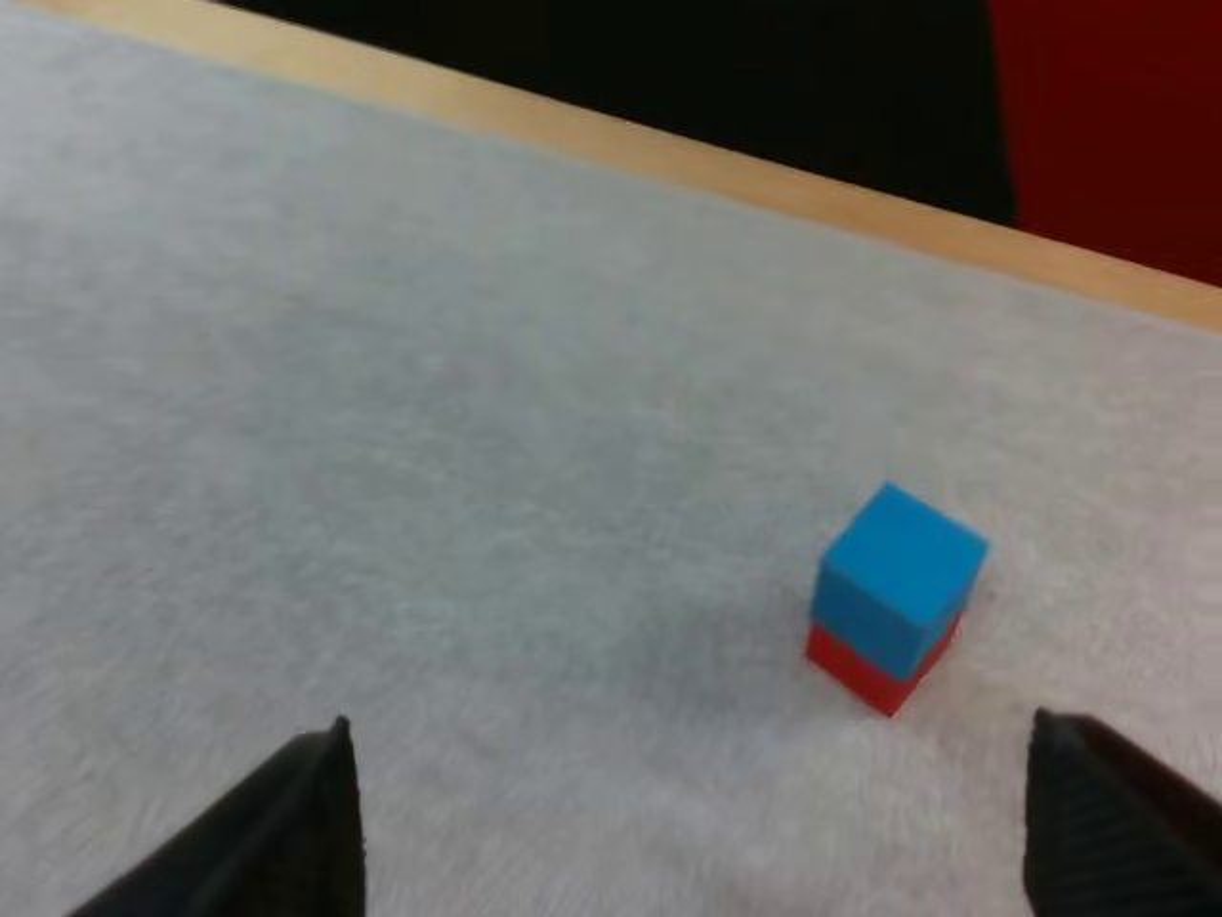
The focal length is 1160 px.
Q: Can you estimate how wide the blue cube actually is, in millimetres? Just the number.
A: 43
